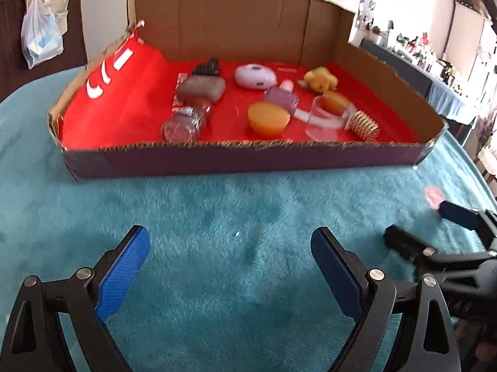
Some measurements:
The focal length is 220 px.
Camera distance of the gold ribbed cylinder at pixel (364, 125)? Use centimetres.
19.3 cm

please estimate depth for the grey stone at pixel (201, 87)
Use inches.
8.4 in

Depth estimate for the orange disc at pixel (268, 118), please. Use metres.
0.181 m

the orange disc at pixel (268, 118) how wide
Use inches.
1.5 in

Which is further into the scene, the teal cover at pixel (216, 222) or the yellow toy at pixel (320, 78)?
The yellow toy

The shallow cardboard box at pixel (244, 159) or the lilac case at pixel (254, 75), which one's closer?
The shallow cardboard box

